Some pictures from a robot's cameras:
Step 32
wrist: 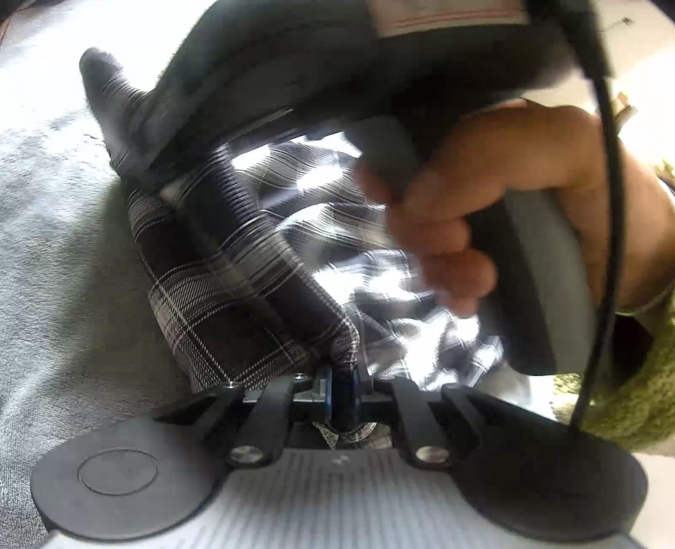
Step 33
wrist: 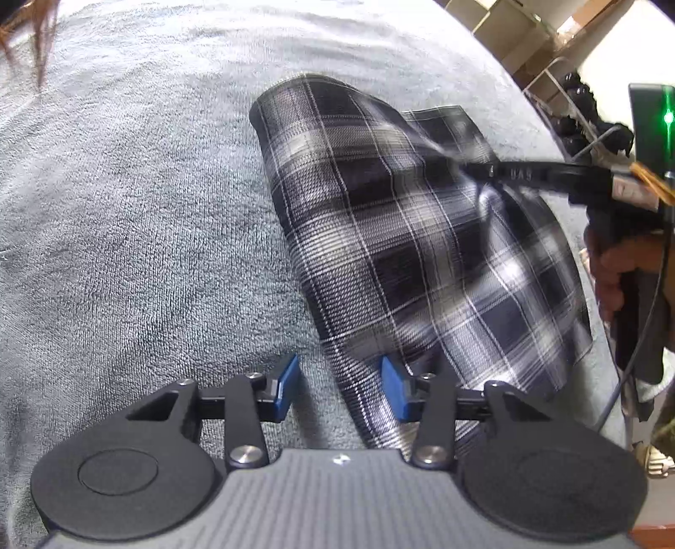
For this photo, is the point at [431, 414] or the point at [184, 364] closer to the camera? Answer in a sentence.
Between the point at [431, 414] and the point at [184, 364], the lens is nearest to the point at [431, 414].
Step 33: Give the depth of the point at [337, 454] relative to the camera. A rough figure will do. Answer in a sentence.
The range from the camera to the point at [337, 454] is 6 centimeters.
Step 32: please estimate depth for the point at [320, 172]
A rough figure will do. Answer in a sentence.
The distance from the camera to the point at [320, 172] comes out to 23 centimeters.
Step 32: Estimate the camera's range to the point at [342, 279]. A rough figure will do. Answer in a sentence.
From where the picture was taken, the point at [342, 279] is about 21 centimeters away.
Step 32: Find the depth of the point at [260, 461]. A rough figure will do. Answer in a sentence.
The point at [260, 461] is at a depth of 6 centimeters.
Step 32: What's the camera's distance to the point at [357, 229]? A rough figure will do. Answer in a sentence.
The camera is separated from the point at [357, 229] by 24 centimeters.
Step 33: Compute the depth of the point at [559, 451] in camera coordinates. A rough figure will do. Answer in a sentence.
The range from the camera to the point at [559, 451] is 5 centimeters.
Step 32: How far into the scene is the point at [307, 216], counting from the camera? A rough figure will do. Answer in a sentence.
The picture puts the point at [307, 216] at a depth of 21 centimeters.
